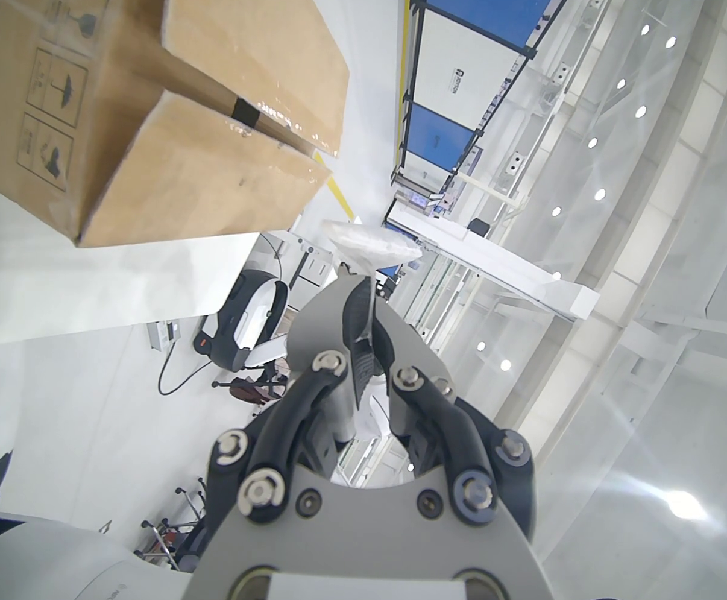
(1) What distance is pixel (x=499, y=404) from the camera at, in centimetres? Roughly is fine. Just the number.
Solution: 635
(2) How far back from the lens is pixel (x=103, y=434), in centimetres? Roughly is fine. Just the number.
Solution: 155
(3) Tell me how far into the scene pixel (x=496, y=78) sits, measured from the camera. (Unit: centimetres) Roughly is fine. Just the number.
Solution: 266
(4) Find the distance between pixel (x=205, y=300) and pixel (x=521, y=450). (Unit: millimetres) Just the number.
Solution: 698
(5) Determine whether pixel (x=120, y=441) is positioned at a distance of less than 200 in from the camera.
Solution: yes
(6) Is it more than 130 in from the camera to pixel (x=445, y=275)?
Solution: yes
